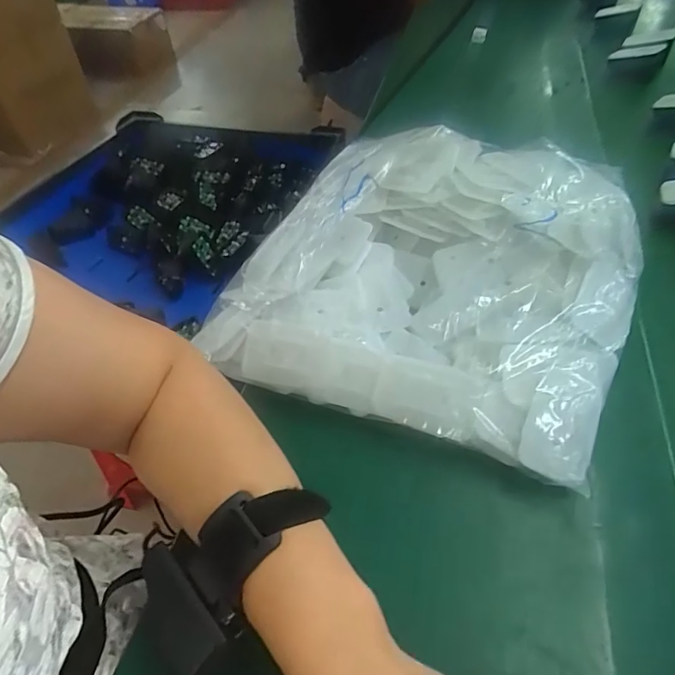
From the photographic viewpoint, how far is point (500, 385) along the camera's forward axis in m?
0.321

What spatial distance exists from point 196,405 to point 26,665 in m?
0.131

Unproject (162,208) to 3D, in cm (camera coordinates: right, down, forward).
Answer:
(-28.7, -21.2, 81.8)

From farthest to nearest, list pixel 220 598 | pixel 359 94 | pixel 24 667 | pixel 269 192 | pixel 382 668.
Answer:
pixel 359 94 → pixel 269 192 → pixel 220 598 → pixel 382 668 → pixel 24 667

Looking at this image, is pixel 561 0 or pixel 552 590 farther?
pixel 561 0

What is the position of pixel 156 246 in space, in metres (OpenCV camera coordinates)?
(-0.274, -0.139, 0.756)

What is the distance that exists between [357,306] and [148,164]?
2.184 feet

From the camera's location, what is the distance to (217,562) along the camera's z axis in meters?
0.249

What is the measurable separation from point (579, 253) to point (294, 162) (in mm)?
638

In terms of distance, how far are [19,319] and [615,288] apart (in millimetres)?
369

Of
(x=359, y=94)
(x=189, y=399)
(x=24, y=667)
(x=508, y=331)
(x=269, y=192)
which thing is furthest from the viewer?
(x=359, y=94)

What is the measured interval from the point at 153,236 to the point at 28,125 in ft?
5.330

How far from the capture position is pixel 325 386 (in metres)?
0.347

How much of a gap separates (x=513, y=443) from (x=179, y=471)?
198mm

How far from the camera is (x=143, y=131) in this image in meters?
0.924

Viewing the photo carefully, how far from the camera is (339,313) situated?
0.379 metres

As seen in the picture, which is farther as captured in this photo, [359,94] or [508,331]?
[359,94]

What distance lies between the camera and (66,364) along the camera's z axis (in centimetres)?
23.8

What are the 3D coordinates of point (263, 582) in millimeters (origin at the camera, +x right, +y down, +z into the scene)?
(-34, 111, 225)

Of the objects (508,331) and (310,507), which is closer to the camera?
(310,507)

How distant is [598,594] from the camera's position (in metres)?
0.267

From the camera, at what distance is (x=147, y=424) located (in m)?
0.264

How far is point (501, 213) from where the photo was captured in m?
0.401
